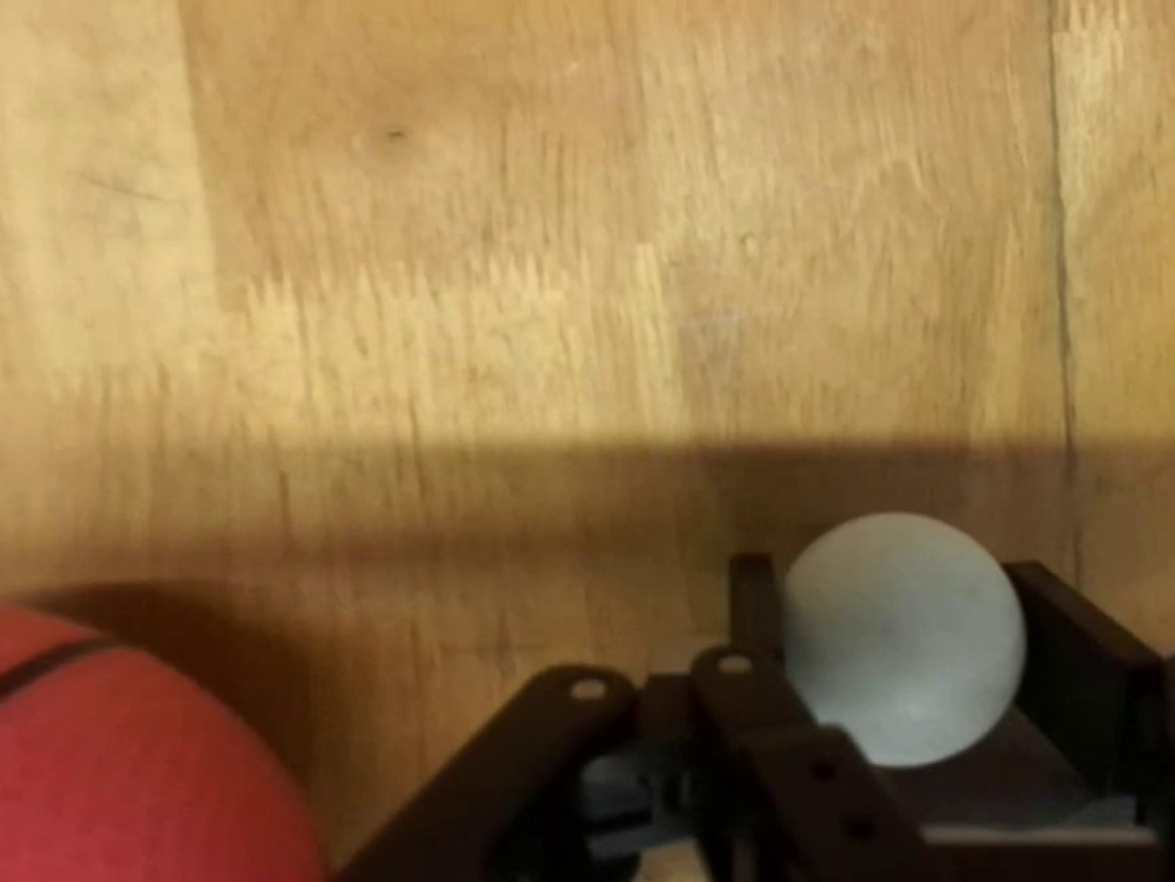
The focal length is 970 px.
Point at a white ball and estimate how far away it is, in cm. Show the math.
Location: (903, 638)
Edge pixels: (902, 513), (907, 765)
Size in the image = √((907 − 902)² + (765 − 513)²) = 252 px
Actual size ≈ 4.0 cm
Distance from the camera = focal length × actual size / size in the image = 970 × 4.0 / 252 = 15.4 cm
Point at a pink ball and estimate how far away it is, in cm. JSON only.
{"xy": [90, 820], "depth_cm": 10.0}
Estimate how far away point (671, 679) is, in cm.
13.2
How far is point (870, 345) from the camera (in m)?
0.181
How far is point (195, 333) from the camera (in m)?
0.166
